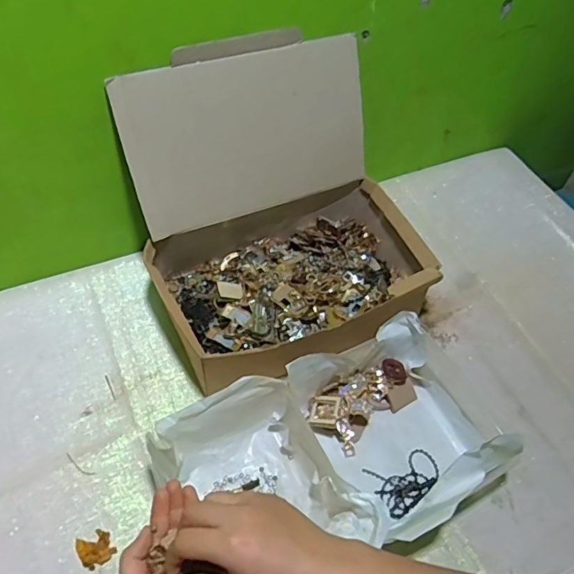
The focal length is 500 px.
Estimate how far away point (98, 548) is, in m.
0.510
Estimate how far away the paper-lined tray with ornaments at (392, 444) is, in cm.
56.7
